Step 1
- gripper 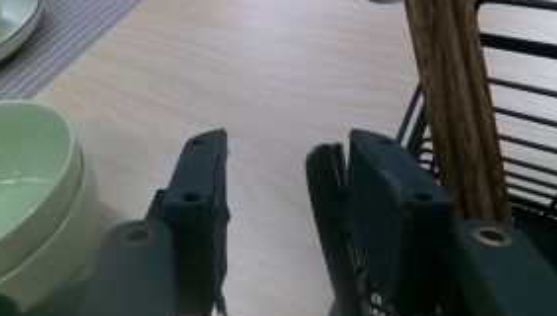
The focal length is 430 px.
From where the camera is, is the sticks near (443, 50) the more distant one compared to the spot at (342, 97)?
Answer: nope
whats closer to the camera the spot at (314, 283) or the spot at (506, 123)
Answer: the spot at (314, 283)
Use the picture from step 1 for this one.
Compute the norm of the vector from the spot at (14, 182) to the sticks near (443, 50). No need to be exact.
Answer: approximately 27 cm
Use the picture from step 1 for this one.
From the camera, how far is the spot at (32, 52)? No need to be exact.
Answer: approximately 43 cm
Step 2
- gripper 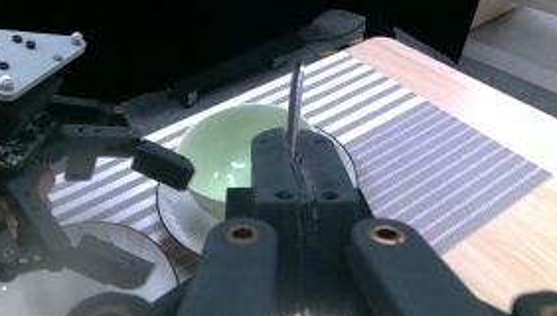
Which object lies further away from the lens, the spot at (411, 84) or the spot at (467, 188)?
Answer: the spot at (411, 84)
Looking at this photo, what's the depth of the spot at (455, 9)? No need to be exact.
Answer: approximately 139 cm
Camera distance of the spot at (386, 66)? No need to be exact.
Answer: approximately 57 cm
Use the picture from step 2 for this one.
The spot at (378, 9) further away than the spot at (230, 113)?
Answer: yep
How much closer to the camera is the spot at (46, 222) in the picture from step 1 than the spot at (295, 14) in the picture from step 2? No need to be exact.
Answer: 150 cm
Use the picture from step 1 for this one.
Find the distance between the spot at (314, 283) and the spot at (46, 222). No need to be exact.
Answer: approximately 15 cm
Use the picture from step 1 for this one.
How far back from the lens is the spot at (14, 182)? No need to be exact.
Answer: approximately 28 cm
